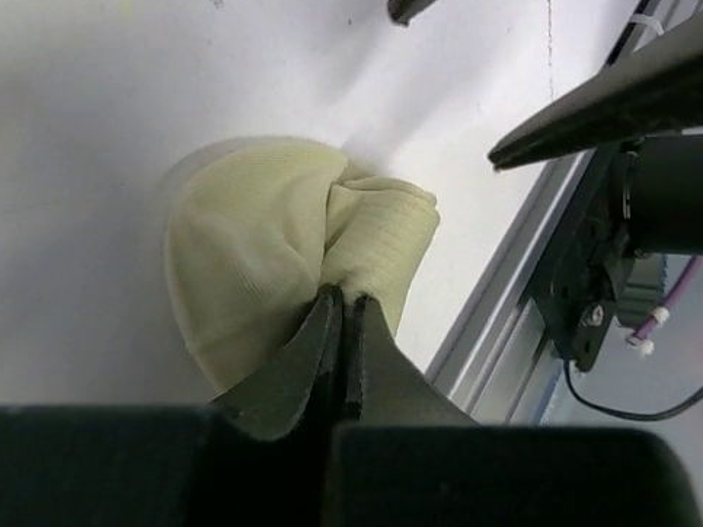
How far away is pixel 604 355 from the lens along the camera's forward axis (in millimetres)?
313

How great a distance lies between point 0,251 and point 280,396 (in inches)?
2.60

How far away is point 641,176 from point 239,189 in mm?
222

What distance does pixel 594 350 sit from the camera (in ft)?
0.934

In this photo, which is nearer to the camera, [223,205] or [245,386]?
[245,386]

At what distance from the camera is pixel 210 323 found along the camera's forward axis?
13.5cm

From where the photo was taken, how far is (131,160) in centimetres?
12.6

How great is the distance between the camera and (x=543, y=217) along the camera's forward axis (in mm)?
258

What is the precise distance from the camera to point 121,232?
12.6 cm

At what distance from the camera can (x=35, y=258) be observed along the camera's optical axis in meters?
0.114

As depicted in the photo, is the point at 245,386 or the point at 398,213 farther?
the point at 398,213

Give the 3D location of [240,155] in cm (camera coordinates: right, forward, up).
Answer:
(-2.7, 14.1, 2.7)

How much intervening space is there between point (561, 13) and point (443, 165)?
0.121m

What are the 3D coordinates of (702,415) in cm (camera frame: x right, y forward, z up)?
(30.5, 48.5, -13.2)

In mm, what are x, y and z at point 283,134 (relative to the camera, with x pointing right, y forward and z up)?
(-18, 154, 35)

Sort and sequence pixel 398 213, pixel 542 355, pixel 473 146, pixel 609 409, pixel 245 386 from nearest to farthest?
1. pixel 245 386
2. pixel 398 213
3. pixel 473 146
4. pixel 542 355
5. pixel 609 409

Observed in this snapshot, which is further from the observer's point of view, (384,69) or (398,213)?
(384,69)

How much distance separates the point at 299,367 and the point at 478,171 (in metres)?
0.149

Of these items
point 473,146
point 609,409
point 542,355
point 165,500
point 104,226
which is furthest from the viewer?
point 609,409

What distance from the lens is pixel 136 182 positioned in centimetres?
12.7

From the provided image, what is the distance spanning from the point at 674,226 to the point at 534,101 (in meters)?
0.095

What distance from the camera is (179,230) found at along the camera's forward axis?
131mm

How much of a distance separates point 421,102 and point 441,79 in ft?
0.050
